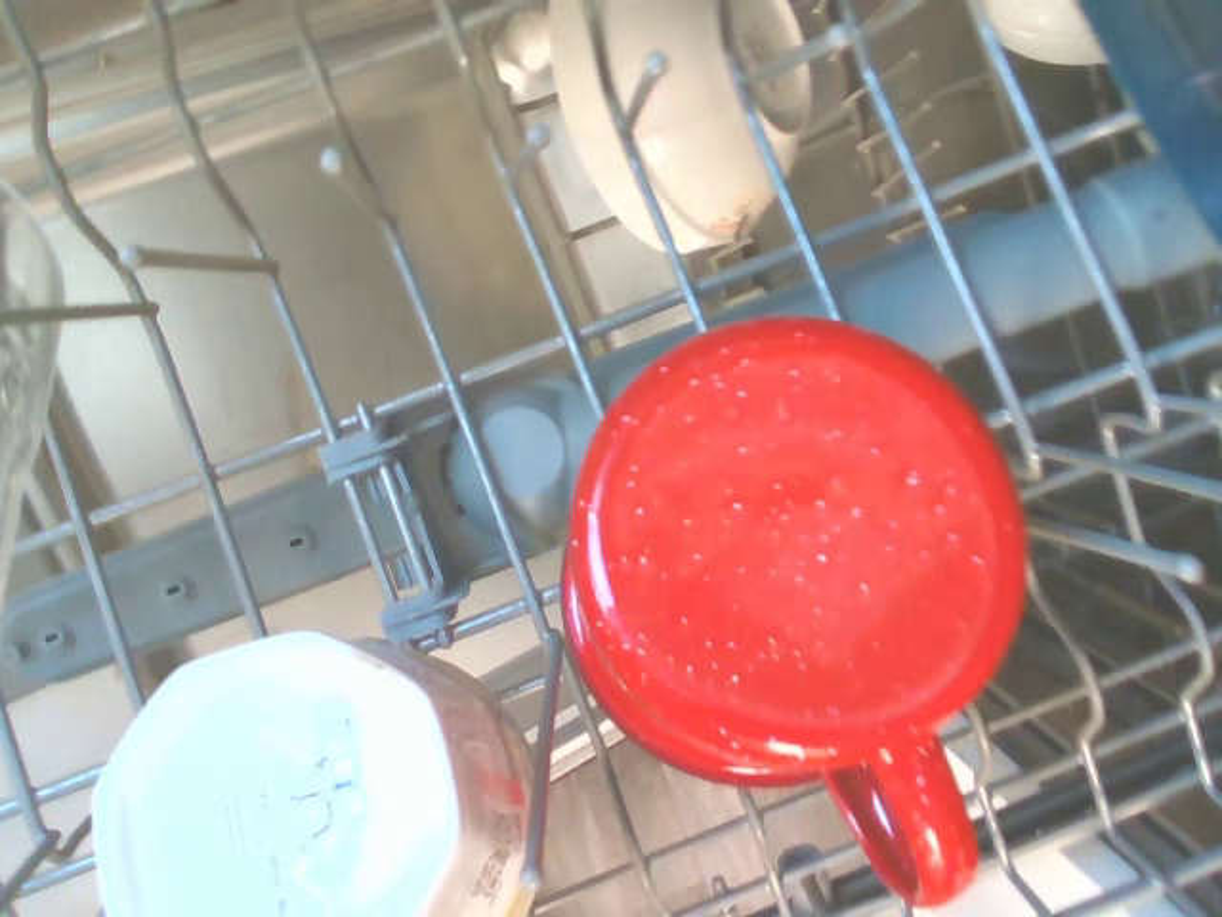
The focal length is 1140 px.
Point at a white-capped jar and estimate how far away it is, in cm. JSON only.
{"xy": [304, 793], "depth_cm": 18.9}
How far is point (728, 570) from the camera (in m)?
0.19
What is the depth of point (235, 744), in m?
0.19
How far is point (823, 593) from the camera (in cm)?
19.1
